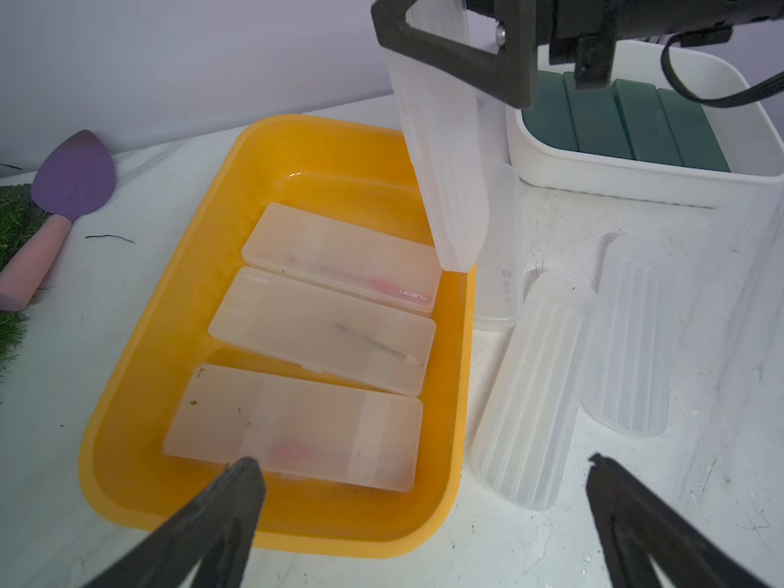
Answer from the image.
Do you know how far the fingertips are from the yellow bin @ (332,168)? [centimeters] 37.3 cm
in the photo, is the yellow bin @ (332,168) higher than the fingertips yes
